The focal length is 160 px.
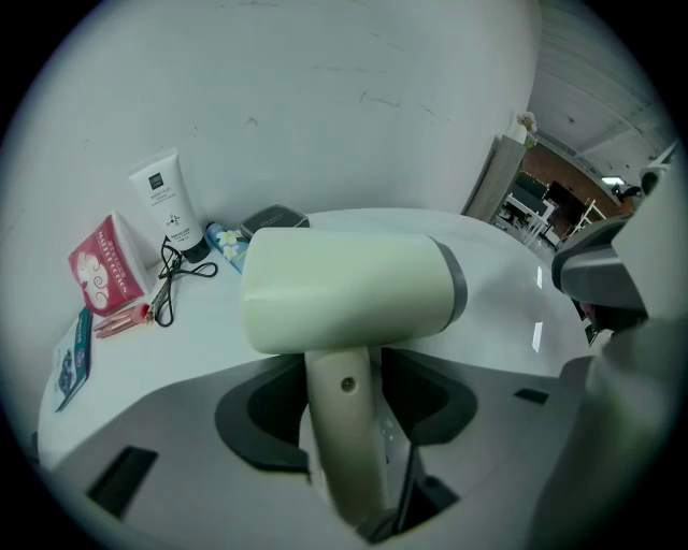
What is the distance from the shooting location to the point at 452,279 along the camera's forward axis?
7.7cm

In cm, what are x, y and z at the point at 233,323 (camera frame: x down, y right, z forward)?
(4.3, -9.3, 11.9)

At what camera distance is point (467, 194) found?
667mm

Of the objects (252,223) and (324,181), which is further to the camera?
(324,181)

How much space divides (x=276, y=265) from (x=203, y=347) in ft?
0.377

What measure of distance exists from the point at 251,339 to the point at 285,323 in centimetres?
1.9

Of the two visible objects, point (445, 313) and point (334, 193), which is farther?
point (334, 193)

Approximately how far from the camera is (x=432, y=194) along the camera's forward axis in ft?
1.492

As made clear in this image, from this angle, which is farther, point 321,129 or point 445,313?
point 321,129

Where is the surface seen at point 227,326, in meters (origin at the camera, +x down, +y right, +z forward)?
(0.045, -0.099, 0.116)

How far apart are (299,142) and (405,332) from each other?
234 mm

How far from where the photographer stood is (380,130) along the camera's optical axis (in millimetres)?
216

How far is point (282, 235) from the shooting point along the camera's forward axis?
0.073 metres

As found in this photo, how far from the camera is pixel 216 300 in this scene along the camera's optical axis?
128 mm

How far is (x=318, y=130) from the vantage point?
17.1 centimetres

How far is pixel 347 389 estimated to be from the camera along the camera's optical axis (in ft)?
0.226

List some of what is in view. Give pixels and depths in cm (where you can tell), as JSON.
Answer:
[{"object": "red packet", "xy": [104, 268]}, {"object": "dark compact", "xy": [270, 221], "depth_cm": 17.6}, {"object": "white tube", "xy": [171, 204]}, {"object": "looped black cord", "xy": [172, 274]}]

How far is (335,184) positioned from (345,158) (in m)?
0.044
